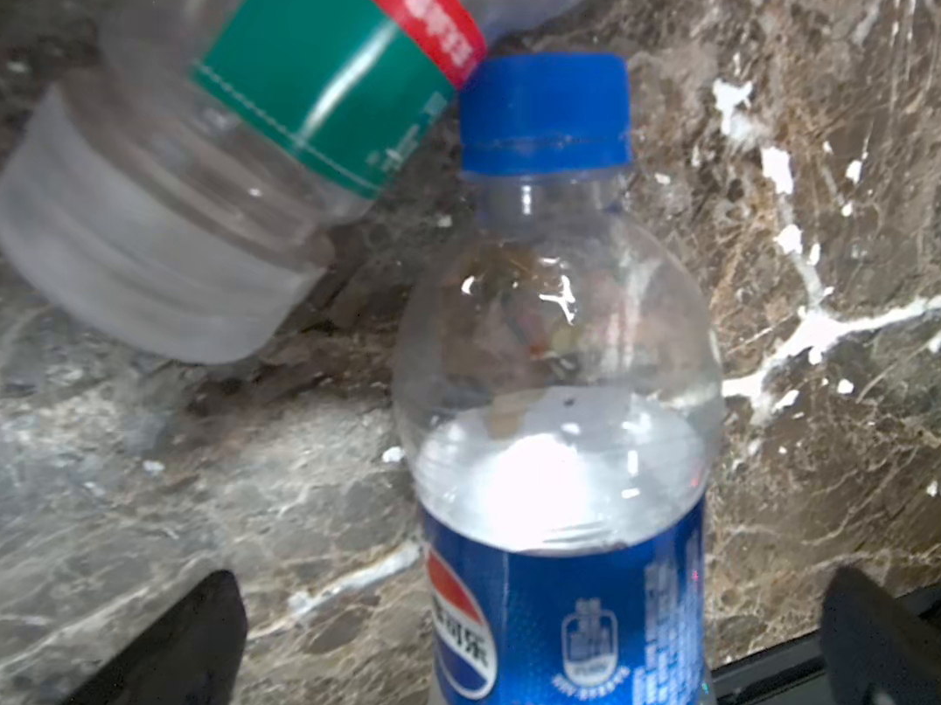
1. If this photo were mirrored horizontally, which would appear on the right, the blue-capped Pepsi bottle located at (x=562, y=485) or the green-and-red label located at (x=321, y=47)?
The green-and-red label
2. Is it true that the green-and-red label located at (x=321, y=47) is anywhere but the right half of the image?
Yes
